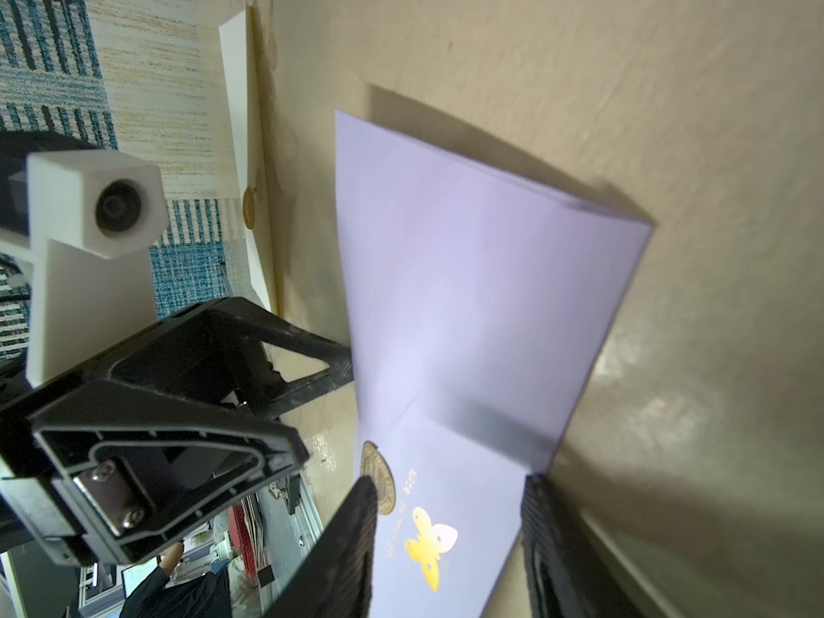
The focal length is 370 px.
the purple envelope position wrt fingertips:
1.0 centimeters right, 5.2 centimeters up and 2.3 centimeters forward
in-hand camera vertical offset from the tool axis to the gold butterfly:
5.4 centimeters down
the gold seal at <373, 463> distance from fingertips:
9.3 centimeters
the gold butterfly axial distance ahead of gripper:
2.4 centimeters
lateral gap from the gripper to the gold butterfly:
0.6 centimeters left
